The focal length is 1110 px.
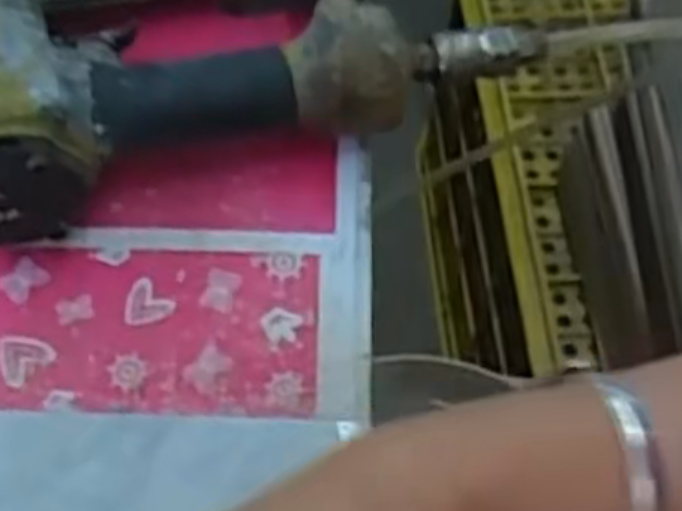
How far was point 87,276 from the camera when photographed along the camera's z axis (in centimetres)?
44.2

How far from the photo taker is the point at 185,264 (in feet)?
1.46

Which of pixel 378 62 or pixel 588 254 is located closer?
pixel 378 62

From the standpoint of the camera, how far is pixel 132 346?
1.392 ft

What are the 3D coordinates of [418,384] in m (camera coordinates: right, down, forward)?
(0.055, 0.092, 0.792)

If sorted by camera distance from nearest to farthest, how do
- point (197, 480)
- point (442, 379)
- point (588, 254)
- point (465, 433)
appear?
point (465, 433) → point (197, 480) → point (442, 379) → point (588, 254)

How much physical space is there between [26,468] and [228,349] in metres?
0.09

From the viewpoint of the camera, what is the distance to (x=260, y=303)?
436 mm

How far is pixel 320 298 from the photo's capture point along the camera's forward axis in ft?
1.43

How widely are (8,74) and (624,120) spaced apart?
44.7 cm

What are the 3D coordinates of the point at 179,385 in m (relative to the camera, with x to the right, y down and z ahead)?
(-0.062, 0.050, 0.416)

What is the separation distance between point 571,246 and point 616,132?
17.8 centimetres

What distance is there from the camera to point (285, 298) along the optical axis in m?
0.44

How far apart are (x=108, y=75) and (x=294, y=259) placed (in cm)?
10.5

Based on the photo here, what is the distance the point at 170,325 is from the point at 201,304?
1.5cm

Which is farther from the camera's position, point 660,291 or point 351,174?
point 660,291

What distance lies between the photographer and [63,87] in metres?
0.42

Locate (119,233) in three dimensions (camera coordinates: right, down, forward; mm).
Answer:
(-91, -9, 448)

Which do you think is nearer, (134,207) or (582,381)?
(582,381)

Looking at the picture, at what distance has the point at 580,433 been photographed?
30.9cm

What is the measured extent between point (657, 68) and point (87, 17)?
1.184ft

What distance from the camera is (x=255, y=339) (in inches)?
16.84

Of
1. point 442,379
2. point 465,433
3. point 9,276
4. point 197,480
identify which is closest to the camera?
point 465,433
